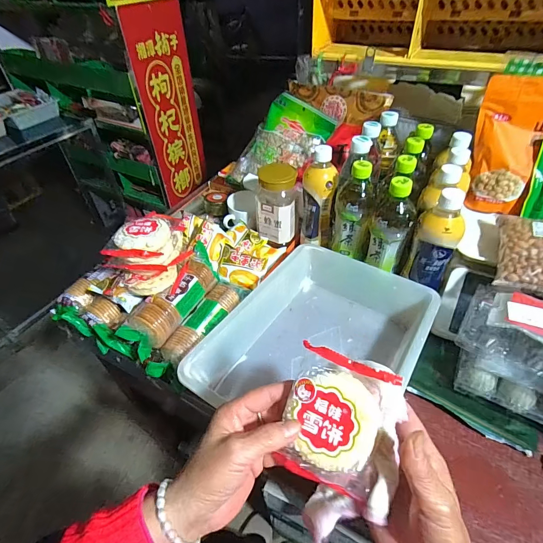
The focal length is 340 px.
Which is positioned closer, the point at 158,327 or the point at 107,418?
the point at 158,327

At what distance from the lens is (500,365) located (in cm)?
41.8

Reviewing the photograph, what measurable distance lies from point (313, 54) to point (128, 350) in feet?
2.280

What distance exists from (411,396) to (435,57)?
62.6cm

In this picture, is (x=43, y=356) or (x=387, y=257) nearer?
(x=387, y=257)

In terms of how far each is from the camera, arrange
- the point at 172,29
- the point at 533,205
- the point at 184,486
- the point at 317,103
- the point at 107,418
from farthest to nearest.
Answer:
the point at 172,29 > the point at 107,418 > the point at 317,103 > the point at 533,205 > the point at 184,486

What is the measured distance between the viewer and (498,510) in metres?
0.376

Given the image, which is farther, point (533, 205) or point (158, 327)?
point (533, 205)

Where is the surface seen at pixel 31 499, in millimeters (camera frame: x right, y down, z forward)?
(-868, 824, 1212)

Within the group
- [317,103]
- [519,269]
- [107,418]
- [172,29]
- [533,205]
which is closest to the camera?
[519,269]

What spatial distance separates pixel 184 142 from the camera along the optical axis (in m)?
1.638

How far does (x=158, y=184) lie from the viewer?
5.335 ft

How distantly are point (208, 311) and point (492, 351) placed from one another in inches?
15.36

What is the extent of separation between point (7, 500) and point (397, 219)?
1.610m

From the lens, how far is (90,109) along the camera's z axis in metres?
1.576

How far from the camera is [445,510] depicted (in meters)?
0.224

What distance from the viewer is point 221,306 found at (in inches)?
20.98

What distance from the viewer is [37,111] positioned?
1.633m

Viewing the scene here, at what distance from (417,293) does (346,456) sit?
34.1cm

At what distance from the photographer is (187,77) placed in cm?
155.1

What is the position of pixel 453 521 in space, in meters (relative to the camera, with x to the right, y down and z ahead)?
(0.122, 0.168, 0.225)

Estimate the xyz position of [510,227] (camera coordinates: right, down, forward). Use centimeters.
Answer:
(36.5, -6.7, 51.2)

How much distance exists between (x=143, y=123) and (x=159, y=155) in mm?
148
